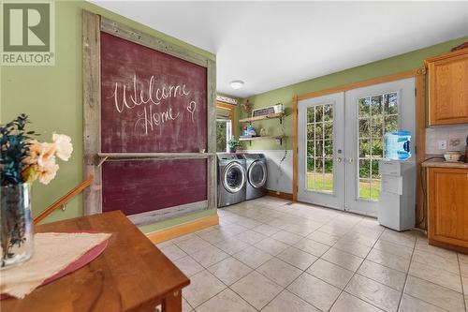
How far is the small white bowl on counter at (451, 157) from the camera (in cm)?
231.2
